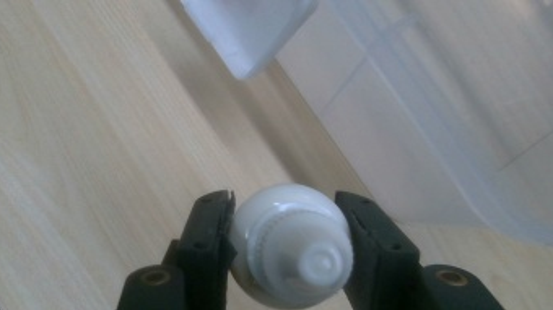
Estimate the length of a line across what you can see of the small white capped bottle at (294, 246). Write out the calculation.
Actual span ~ 2.7 cm
Edge pixels: (234, 249), (351, 244)
Apparent span = sqrt((351 - 234)**2 + (249 - 244)**2) = 117 px
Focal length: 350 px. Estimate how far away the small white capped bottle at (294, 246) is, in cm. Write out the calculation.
Depth = focal length * actual span / apparent span = 350 * 2.7 / 117 = 8.1 cm
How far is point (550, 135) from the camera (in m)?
0.22
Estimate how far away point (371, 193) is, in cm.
21.3
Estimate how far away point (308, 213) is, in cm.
8.1
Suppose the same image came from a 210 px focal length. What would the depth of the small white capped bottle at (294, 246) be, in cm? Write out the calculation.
Depth = focal length * actual span / apparent span = 210 * 2.7 / 117 = 4.8 cm
